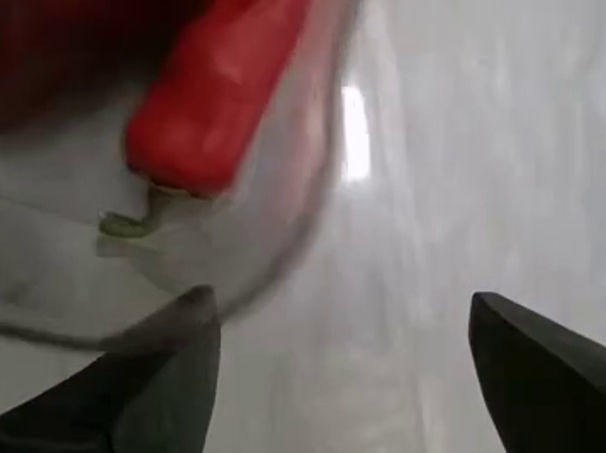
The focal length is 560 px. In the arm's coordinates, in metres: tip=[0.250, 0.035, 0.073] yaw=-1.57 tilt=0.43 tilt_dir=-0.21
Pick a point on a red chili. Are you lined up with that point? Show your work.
Red chili: pixel (228, 61)
Spot straight below the gripper: (297, 295)
Error right in the image: about -0.024 m
Error up in the image: about 0.067 m
Image right, in the arm's axes = (cos(yaw), sin(yaw)) = (cos(-1.57), sin(-1.57)) = (0.001, -1.000)
Image up, in the arm's axes = (-sin(yaw), cos(yaw)) = (1.000, 0.001)
Move = error right * image right + error up * image up = -0.024 * (0.001, -1.000) + 0.067 * (1.000, 0.001) = (0.067, 0.024) m
New position = tip + move = (0.250, 0.035) + (0.067, 0.024) = (0.317, 0.059) m
Distance to move = sqrt(0.067^2 + 0.024^2) = 0.071 m
Lined up (within 0.02 m)? 0.071 >= 0.02, so no
